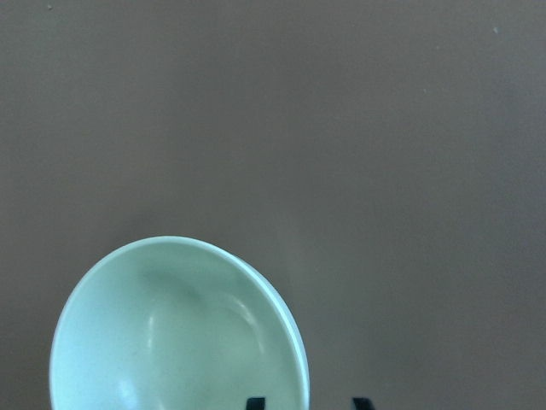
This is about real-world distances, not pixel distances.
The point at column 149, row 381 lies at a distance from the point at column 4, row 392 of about 14.5 centimeters.
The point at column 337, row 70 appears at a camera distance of 21.6 centimeters.
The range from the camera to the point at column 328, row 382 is 21.2 centimeters.
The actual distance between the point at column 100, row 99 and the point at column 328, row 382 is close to 22.8 centimeters.
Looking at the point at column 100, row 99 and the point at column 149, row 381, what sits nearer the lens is the point at column 149, row 381.
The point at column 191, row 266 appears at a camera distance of 21.0 centimeters.
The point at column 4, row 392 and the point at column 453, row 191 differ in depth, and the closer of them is the point at column 453, row 191.
